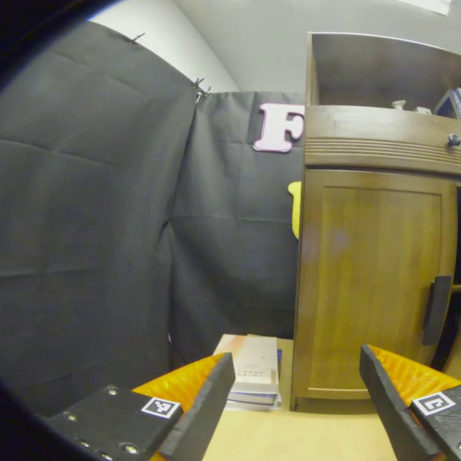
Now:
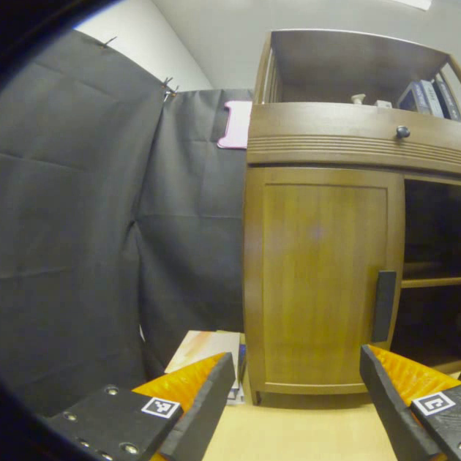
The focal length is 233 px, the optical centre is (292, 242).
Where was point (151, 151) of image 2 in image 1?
[186, 151]
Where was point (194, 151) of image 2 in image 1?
[229, 153]
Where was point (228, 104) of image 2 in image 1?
[263, 106]
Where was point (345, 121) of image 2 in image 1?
[397, 126]
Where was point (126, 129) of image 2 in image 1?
[160, 128]
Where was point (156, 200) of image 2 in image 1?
[191, 201]
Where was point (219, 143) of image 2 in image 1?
[256, 146]
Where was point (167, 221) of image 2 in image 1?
[202, 222]
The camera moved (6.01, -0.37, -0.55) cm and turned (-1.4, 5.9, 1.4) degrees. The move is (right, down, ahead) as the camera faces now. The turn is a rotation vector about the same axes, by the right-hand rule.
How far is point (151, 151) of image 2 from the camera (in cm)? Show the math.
In image 1: (186, 151)
Lens distortion: too large to triangulate
Estimated depth ≈ 92.9 cm
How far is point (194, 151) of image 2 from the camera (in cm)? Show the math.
In image 1: (229, 153)
Lens distortion: too large to triangulate
Estimated depth ≈ 97.8 cm
